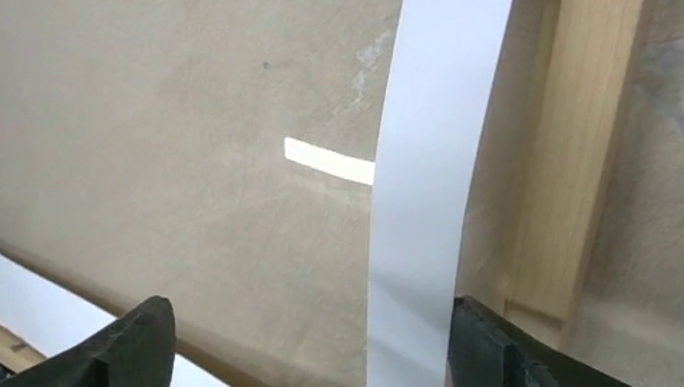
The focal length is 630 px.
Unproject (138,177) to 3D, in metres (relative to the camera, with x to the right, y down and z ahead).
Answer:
(-0.081, -0.006, 0.244)

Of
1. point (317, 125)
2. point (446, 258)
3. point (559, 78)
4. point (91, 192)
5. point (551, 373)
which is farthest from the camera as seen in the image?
point (91, 192)

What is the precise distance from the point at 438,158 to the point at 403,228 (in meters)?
0.022

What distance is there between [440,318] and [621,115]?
0.068 meters

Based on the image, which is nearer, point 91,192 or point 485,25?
point 485,25

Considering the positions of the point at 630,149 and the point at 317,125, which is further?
the point at 317,125

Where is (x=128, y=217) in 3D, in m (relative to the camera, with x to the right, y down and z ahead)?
(-0.089, 0.010, 0.256)

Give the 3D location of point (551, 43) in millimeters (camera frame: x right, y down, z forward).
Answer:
(45, -32, 140)

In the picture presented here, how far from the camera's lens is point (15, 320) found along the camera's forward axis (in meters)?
0.327

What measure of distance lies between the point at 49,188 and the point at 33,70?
0.054 m

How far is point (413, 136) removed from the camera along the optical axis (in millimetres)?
161

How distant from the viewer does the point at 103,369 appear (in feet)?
0.315

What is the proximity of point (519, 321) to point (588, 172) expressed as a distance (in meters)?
0.042

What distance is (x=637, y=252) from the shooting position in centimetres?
15.1

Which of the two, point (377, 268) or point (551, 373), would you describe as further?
point (377, 268)

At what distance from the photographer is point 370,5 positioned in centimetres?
17.1

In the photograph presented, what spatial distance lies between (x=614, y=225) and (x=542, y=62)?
0.143 feet

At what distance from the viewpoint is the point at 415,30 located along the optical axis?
0.514 feet

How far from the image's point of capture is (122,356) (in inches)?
4.11

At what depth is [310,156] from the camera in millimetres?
196

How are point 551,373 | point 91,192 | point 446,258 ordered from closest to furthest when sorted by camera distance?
point 551,373 < point 446,258 < point 91,192

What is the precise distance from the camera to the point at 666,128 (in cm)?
14.1

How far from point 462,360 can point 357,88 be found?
8.3 centimetres
